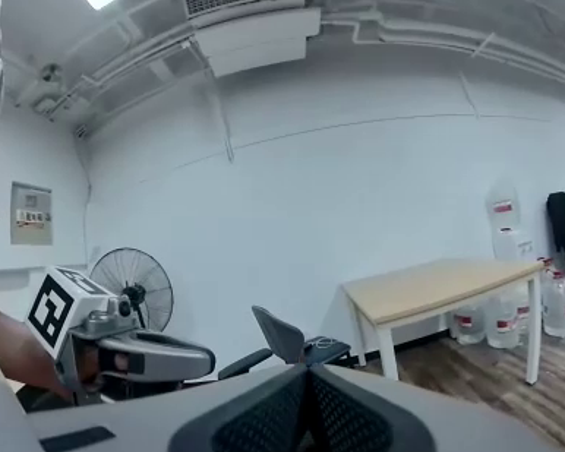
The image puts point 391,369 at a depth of 0.75 meters.
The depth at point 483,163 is 1.70 meters.
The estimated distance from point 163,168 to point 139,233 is 0.67 meters.
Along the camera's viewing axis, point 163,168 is 2.12 meters out.
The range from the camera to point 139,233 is 2.06 meters.
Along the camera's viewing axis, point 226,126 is 2.08 meters out.
